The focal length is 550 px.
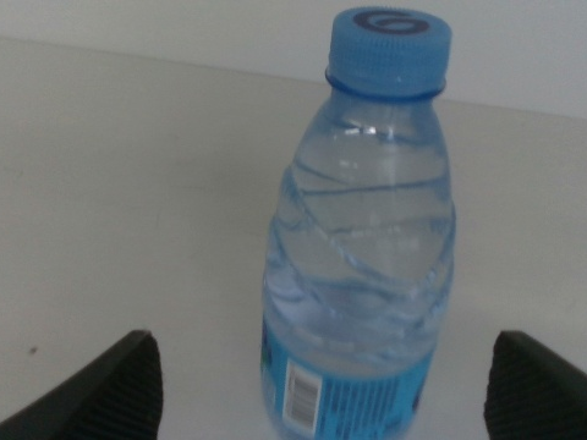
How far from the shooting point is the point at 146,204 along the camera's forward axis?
1.172 ft

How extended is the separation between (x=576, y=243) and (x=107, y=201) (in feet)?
0.986

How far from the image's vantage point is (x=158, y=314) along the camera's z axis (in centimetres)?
27.9

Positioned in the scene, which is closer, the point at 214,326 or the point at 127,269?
the point at 214,326

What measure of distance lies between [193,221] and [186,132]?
120 millimetres

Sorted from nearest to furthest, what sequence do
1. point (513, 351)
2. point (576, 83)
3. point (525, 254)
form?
point (513, 351) < point (525, 254) < point (576, 83)

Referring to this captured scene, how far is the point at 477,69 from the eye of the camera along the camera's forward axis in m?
0.496

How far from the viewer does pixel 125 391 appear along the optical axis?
0.319 feet

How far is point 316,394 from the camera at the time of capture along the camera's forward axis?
18.3 cm

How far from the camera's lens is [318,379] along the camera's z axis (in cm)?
17.9

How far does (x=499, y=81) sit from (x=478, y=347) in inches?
12.13

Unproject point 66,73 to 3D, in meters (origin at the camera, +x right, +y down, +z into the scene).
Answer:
(-0.208, -0.134, 0.512)

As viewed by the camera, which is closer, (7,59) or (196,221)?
(196,221)

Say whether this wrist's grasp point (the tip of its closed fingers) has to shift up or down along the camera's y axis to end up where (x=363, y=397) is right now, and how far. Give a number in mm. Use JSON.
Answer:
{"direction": "down", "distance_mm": 27}

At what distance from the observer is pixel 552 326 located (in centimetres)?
28.9

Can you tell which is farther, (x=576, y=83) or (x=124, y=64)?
(x=124, y=64)

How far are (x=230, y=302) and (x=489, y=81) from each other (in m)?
0.343

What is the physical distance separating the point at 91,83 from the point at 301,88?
0.190m

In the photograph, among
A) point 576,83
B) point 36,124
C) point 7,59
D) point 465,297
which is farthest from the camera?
point 7,59

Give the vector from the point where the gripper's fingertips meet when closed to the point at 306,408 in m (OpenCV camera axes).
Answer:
(-0.003, 0.033, 0.071)

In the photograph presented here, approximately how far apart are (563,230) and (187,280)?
9.60 inches

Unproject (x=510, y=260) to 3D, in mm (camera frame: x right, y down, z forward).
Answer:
(131, 25, 333)

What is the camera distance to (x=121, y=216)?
1.131ft

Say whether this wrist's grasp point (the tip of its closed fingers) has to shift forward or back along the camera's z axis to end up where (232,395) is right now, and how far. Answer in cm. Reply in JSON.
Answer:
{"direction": "forward", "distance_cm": 12.3}

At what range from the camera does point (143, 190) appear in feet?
1.214

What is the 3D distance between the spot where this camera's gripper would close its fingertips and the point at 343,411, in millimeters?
75

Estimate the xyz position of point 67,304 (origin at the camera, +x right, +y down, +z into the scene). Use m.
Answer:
(-0.114, 0.043, 0.281)
